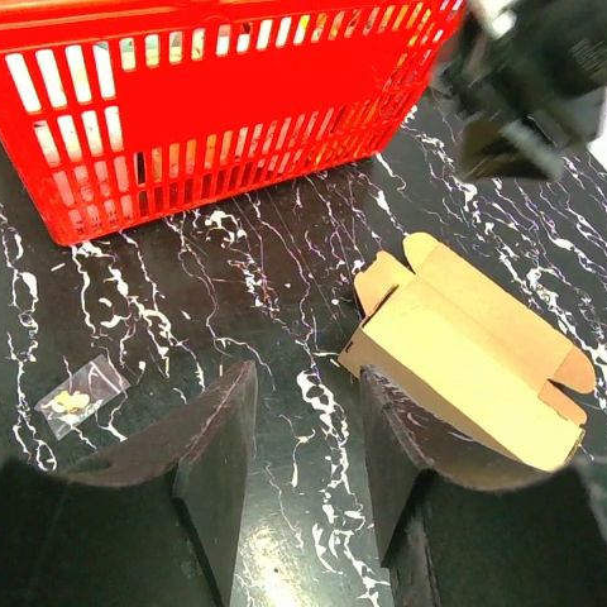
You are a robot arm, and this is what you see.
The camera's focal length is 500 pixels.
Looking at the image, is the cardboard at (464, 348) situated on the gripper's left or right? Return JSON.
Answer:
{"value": "right"}
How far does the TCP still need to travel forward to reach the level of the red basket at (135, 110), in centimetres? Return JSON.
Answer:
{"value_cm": 23.9}
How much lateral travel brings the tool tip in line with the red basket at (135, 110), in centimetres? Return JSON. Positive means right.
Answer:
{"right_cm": -12.1}
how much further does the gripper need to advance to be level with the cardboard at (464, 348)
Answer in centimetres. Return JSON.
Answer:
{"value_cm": 13.9}
